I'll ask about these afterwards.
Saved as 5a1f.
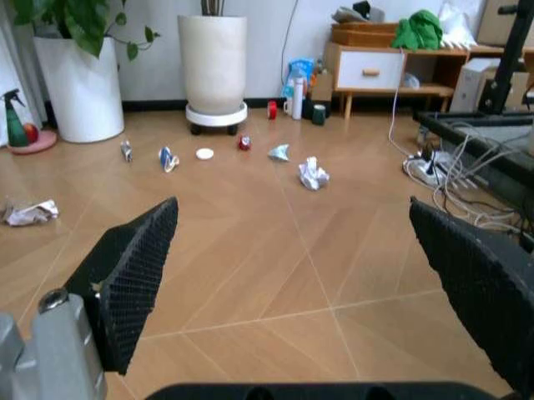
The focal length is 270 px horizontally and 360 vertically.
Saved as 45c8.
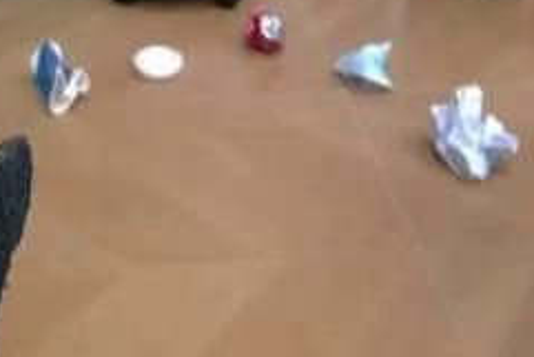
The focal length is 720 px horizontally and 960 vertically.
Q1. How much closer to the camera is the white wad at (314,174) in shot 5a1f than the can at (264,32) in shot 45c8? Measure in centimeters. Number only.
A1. 19.2

